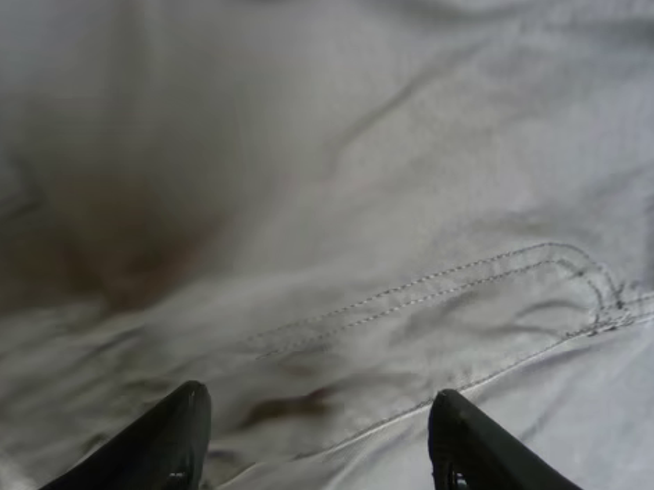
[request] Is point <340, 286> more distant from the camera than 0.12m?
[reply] Yes
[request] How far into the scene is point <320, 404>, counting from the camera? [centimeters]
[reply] Its depth is about 16.4cm.
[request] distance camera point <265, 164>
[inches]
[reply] Approximately 5.7in.
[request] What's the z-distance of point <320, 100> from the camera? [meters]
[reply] Its depth is about 0.147m.
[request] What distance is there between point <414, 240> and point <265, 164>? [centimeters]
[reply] Straight line: 5.9cm.
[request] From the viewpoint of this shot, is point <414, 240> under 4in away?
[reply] No
